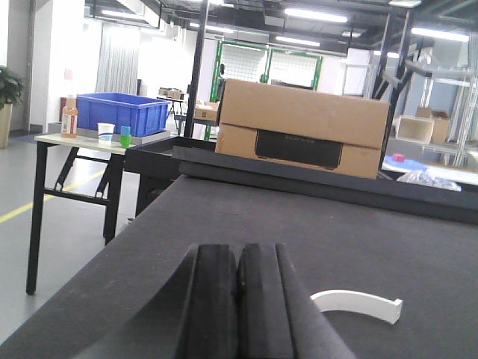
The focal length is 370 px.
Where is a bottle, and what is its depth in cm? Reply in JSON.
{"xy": [70, 111], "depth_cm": 154.3}
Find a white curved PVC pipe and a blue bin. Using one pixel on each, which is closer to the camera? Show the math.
White curved PVC pipe: pixel (347, 301), depth: about 47.7 cm
Blue bin: pixel (145, 114), depth: about 169.9 cm
Comparison: 47.7 < 169.9
Closer to the camera: white curved PVC pipe
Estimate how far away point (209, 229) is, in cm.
67.7
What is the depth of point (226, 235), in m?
0.664
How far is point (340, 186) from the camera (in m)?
1.011
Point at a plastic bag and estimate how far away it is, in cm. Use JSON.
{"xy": [419, 177], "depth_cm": 173.9}
